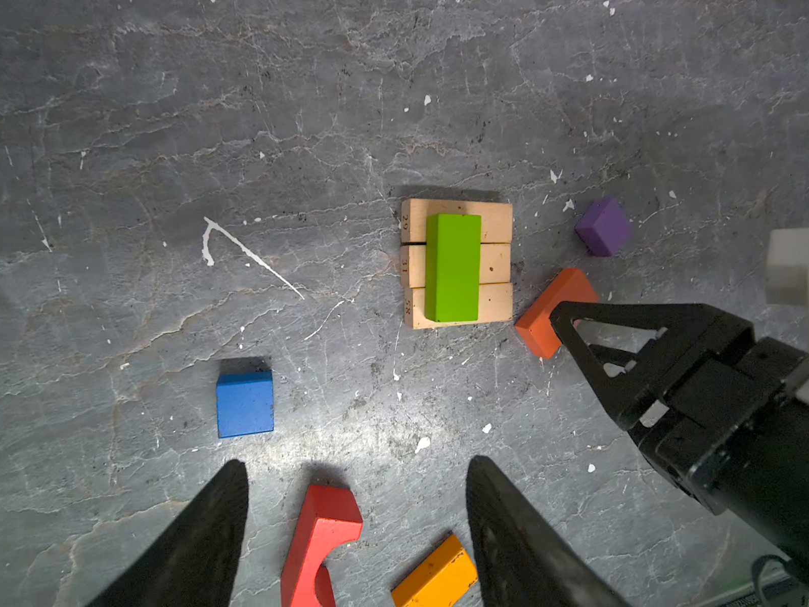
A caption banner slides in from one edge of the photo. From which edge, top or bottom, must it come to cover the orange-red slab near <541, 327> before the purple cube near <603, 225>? bottom
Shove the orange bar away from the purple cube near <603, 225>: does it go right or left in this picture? left
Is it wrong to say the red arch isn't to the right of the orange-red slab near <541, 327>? no
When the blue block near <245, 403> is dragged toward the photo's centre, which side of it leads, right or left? right
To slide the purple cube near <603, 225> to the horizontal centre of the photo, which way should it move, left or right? left
